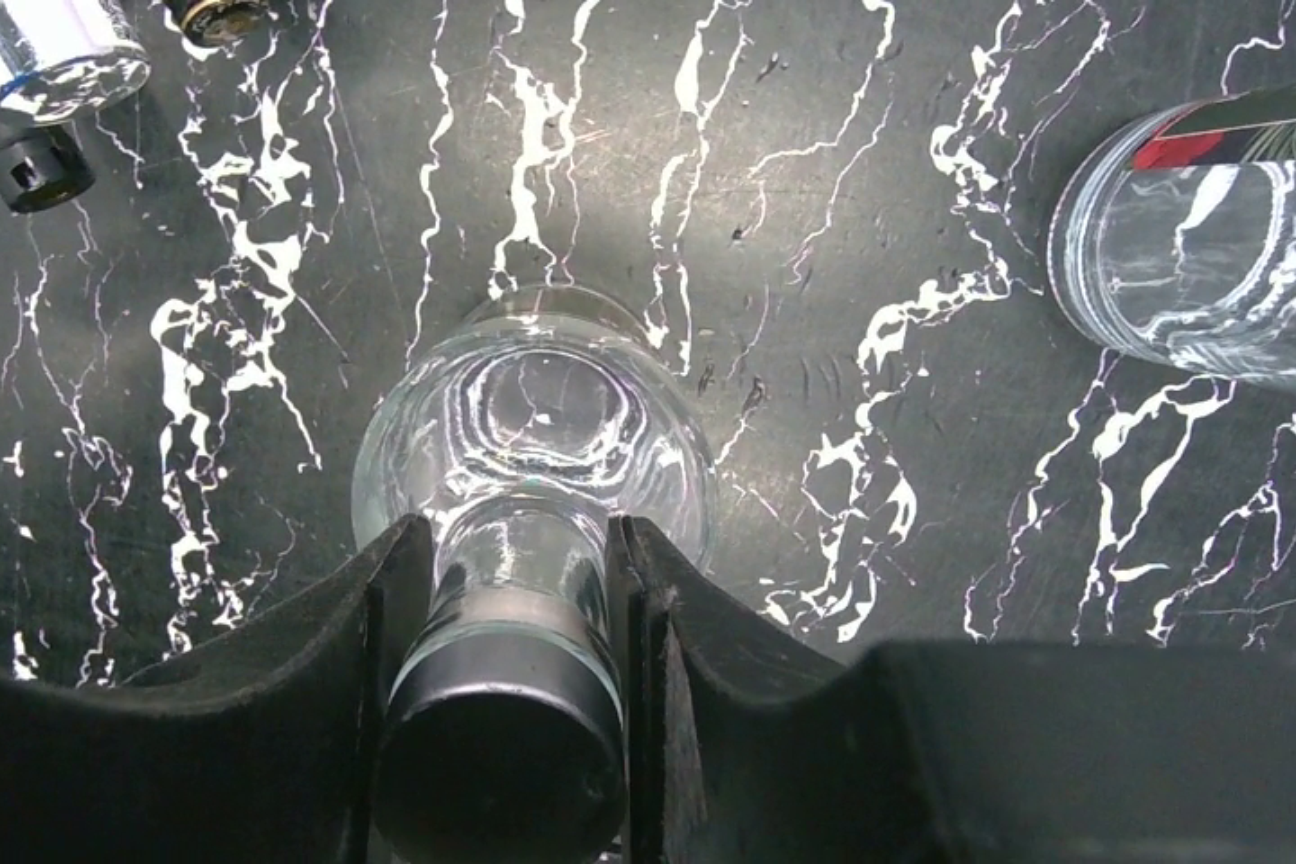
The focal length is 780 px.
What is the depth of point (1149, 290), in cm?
24.8
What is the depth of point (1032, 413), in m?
0.318
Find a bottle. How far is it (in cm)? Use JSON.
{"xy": [1188, 215], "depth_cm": 22.9}
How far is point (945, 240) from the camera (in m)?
0.301
